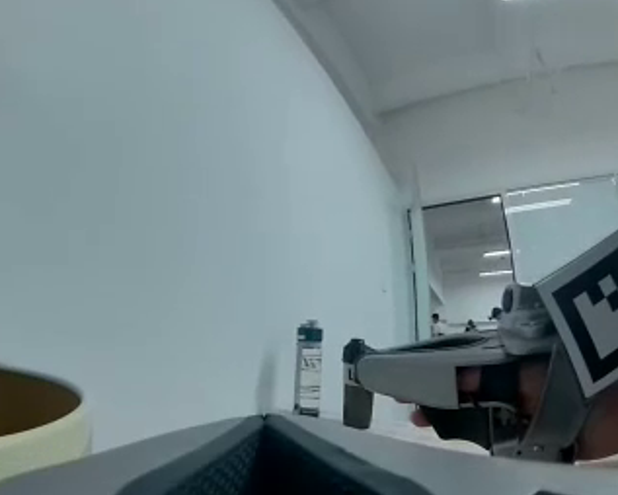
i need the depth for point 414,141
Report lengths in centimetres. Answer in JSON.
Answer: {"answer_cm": 298}
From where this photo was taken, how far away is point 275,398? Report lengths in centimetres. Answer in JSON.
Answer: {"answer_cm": 78}
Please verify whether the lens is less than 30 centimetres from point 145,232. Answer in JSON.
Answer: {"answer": false}
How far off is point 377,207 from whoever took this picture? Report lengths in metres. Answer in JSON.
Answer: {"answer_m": 2.08}
